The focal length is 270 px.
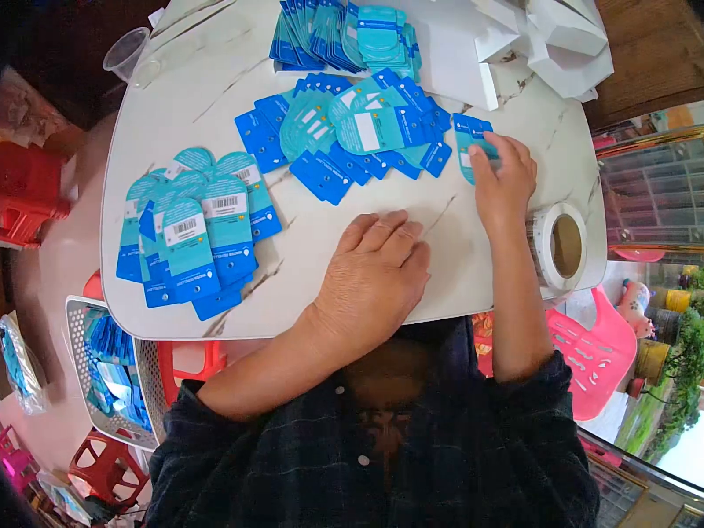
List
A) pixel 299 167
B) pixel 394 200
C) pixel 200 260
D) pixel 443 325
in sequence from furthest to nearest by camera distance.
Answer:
pixel 443 325, pixel 394 200, pixel 299 167, pixel 200 260

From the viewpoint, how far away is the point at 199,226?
21.8 cm

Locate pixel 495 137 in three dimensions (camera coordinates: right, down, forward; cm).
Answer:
(17.0, -15.4, 26.7)

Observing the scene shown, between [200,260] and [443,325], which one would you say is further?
[443,325]

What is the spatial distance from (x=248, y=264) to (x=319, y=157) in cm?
11.8

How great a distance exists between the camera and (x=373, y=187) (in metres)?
0.264

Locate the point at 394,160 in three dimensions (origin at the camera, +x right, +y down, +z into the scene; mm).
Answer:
(43, -108, 264)

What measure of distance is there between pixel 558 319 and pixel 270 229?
1061 millimetres

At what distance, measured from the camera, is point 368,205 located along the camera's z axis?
0.873 ft

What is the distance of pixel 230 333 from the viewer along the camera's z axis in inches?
9.41

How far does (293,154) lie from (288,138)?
0.017 meters

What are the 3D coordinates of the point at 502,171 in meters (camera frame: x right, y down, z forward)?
(0.162, -0.102, 0.249)

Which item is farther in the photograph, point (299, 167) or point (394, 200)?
point (394, 200)

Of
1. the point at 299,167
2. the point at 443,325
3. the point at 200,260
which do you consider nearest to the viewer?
the point at 200,260

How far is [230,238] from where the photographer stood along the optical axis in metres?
0.228

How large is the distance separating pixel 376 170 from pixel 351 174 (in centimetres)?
2.6

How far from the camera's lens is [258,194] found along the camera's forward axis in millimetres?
239

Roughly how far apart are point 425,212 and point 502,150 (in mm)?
122

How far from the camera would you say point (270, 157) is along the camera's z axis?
23.7cm

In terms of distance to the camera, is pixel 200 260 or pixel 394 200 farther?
pixel 394 200

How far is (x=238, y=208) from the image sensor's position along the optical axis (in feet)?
0.760

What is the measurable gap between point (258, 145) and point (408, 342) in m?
0.302

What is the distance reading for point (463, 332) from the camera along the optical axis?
13.82 inches
